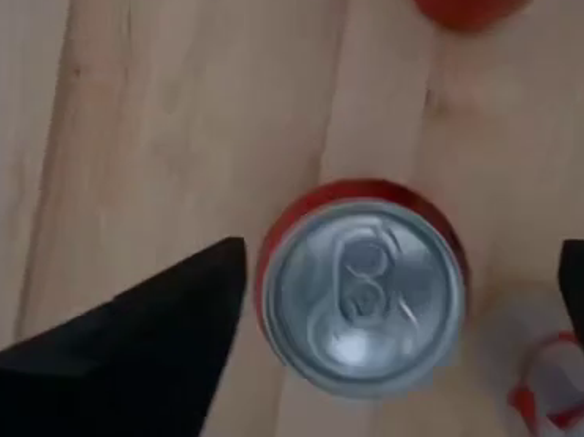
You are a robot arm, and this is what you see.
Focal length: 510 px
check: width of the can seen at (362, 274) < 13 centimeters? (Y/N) Y
